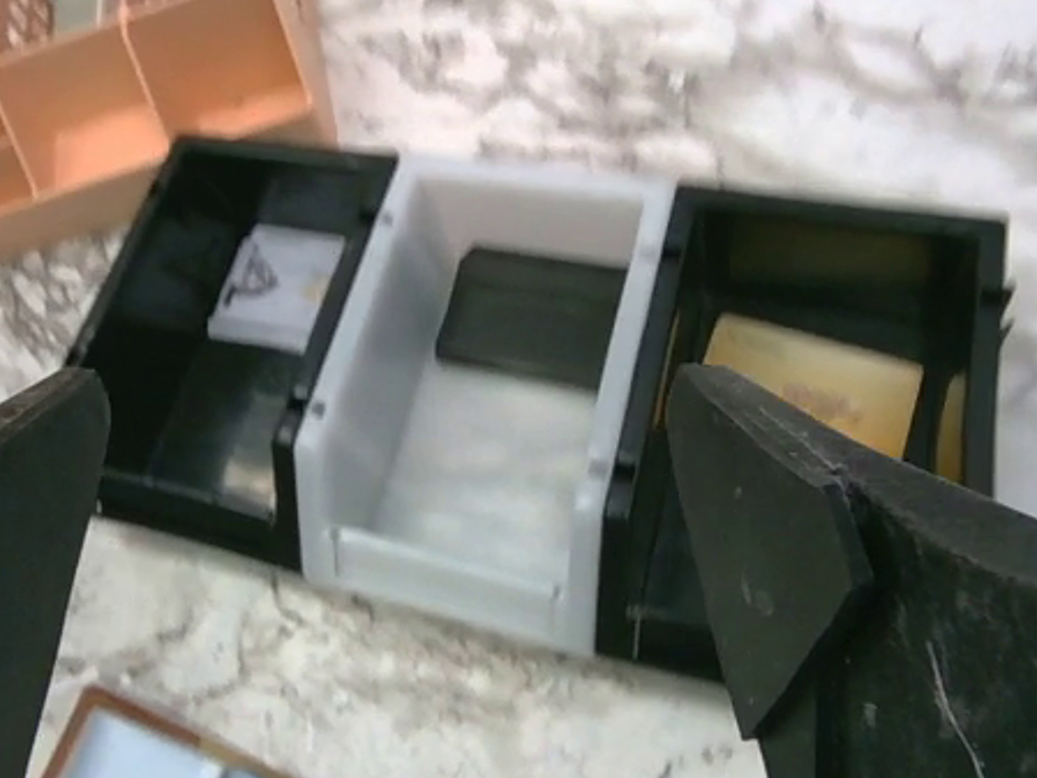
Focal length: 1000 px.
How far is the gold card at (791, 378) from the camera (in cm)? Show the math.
Actual size ≈ 8.5 cm
Edge pixels: (706, 355), (913, 412)
Size in the image = √((913 − 706)² + (412 − 355)²) = 215 px
Distance = focal length × actual size ÷ size in the image = 1000 × 8.5 ÷ 215 = 39.5 cm
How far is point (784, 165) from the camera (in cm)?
48.3
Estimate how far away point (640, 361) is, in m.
0.37
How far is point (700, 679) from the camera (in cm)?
35.4
